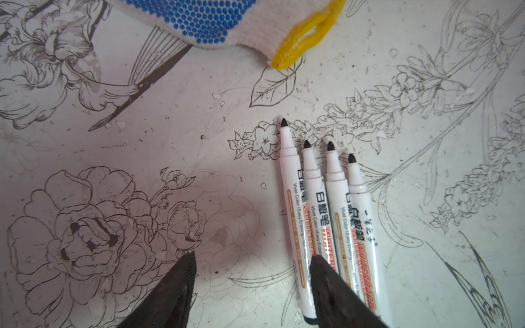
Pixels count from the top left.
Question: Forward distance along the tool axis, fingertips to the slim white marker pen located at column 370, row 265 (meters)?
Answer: 0.016 m.

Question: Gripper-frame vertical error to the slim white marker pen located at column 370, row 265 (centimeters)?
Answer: 2.3 cm down.

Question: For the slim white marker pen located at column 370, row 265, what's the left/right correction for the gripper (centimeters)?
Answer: 7.8 cm to the right.

